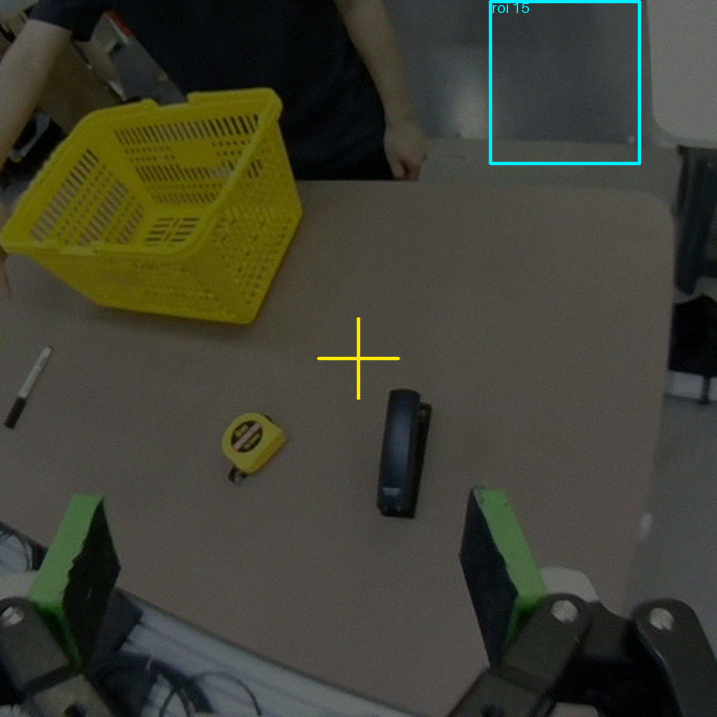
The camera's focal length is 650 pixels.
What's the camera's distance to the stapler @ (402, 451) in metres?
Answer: 0.574
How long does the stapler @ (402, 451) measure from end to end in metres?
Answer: 0.120
